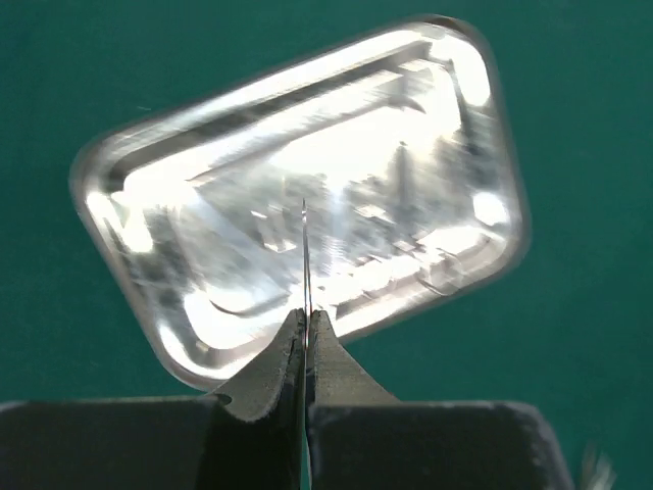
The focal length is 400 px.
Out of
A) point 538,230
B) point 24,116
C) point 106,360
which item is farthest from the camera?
point 538,230

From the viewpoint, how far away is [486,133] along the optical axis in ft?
0.814

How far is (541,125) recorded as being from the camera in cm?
25.5

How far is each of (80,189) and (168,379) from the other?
0.126 m

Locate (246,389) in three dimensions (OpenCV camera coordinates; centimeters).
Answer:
(-1.7, 2.7, 7.7)

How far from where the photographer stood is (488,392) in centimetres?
29.1

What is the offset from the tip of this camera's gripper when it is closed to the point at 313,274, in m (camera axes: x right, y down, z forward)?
(-0.004, -0.008, 0.106)

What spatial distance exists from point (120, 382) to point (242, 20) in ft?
0.746

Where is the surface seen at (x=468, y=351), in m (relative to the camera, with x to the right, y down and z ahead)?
(0.096, 0.073, 0.281)

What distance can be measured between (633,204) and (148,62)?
1.066 feet

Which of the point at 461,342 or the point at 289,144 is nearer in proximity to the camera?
the point at 289,144

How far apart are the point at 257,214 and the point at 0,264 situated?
0.147 meters

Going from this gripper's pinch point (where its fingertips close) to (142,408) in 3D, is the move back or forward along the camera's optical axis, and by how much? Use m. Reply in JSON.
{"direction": "back", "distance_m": 0.115}

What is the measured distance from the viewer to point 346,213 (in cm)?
24.8

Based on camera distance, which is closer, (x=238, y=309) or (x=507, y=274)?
(x=238, y=309)

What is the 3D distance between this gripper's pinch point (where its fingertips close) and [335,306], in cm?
11.3

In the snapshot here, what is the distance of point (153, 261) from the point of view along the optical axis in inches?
9.35

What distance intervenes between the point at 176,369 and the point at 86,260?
85mm

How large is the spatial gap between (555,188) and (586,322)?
105 mm

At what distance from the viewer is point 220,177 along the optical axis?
23.3 cm

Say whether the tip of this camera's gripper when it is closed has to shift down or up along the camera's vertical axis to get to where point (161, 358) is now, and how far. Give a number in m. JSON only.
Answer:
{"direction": "down", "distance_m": 0.045}

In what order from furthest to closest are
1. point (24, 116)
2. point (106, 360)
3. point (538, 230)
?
point (538, 230), point (106, 360), point (24, 116)

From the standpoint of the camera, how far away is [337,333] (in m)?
0.264

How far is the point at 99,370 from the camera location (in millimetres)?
245

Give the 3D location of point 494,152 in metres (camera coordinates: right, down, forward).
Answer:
(0.103, -0.061, 0.252)

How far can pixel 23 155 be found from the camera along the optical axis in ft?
0.701

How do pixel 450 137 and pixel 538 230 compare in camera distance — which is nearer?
pixel 450 137
